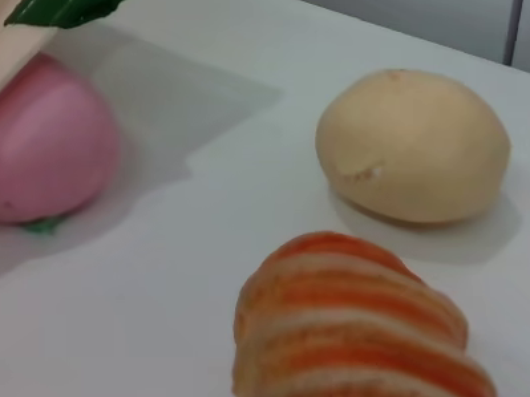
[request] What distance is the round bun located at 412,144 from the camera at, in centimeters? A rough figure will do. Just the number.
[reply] 26
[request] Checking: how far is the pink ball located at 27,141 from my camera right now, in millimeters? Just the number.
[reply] 267
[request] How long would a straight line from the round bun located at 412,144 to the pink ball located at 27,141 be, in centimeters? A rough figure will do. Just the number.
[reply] 13
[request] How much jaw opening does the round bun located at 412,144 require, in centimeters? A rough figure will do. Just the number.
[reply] 6
